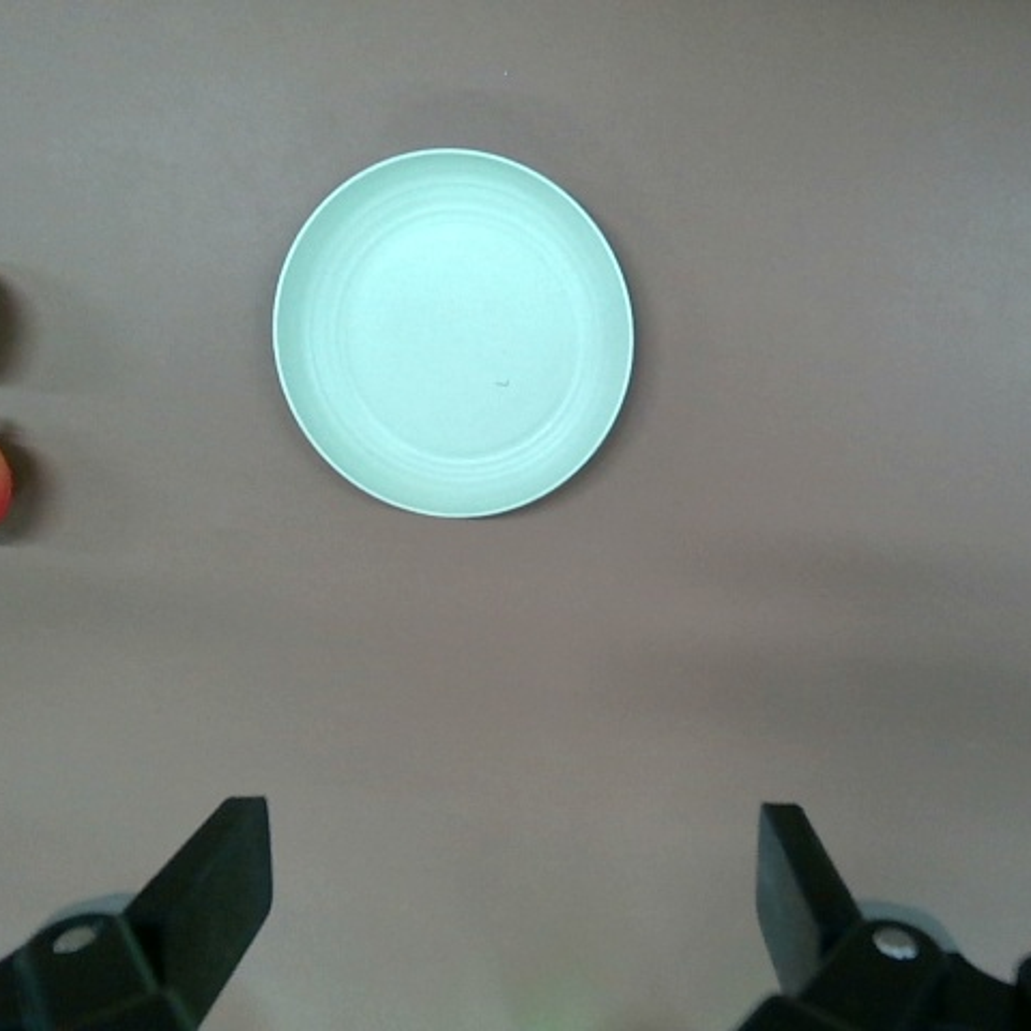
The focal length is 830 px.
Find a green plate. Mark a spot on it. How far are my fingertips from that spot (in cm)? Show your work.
Where the fingertips would meet: pixel (522, 821), depth ≈ 16.4 cm
Green plate: pixel (454, 321), depth ≈ 54.0 cm
Forward = object depth - fingertip depth = 54.0 - 16.4 = 37.6 cm
Right of the fingertips ≈ -6.9 cm
Down from the fingertips ≈ -18.8 cm
Total distance = √(forward² + right² + down²) = √(37.6² + (-6.9)² + (-18.8)²) = 42.6 cm
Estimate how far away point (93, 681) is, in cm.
60.4
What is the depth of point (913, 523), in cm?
57.0
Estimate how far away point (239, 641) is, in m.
0.59
